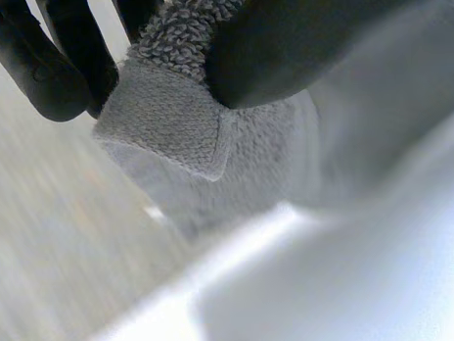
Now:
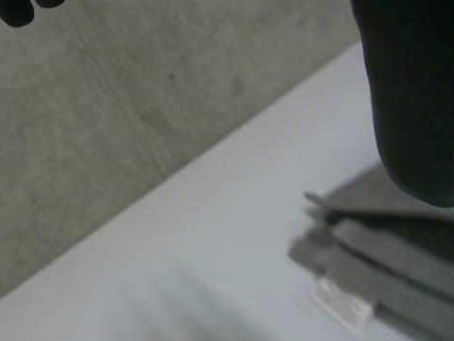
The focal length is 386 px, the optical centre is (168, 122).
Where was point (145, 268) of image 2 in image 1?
[349, 307]
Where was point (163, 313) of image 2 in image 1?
out of view
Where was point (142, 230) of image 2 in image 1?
[315, 248]
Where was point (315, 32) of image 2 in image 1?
out of view
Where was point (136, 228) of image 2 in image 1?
[303, 244]
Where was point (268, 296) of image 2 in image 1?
out of view
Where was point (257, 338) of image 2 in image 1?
out of view
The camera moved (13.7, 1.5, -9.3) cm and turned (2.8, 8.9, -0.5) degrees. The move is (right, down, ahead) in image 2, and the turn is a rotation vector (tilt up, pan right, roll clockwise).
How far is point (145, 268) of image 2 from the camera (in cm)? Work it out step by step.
Same point in image 1: (349, 307)
Lens distortion: small
Corrected for the turn = (349, 307) rotated by (-2.8, -8.9, 0.5) degrees = (282, 320)
Disparity in x = 282 - 145 = 137 px
Pixels from centre = 282 - 168 = 114 px
Depth = (focal length × move right - pixels from centre × move ahead) / disparity = (386 × 13.7 - 114 × (-9.3)) / 137 = (5288.2 - (-1060.2)) / 137 = 6348.4 / 137 = 46.3 cm
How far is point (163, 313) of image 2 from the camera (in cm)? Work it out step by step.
Same point in image 1: out of view, so can't triangulate
Estimated depth ≈ 36.6 cm
